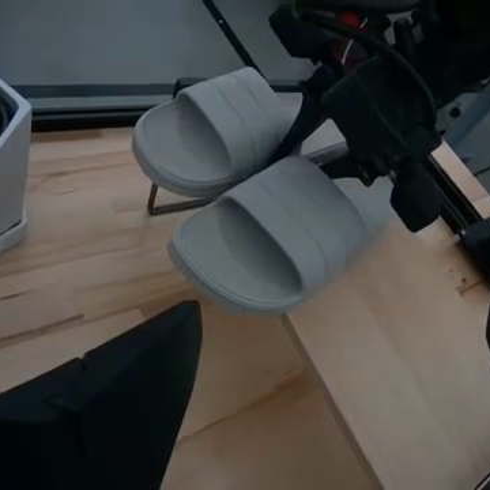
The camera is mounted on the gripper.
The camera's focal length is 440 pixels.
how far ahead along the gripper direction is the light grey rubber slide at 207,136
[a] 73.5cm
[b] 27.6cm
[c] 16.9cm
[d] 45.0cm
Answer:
[b] 27.6cm
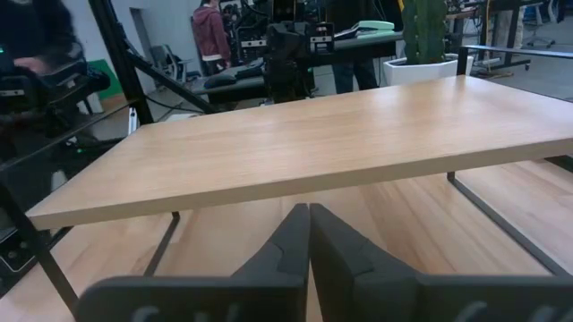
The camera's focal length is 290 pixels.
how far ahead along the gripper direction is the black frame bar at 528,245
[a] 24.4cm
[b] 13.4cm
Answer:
[b] 13.4cm
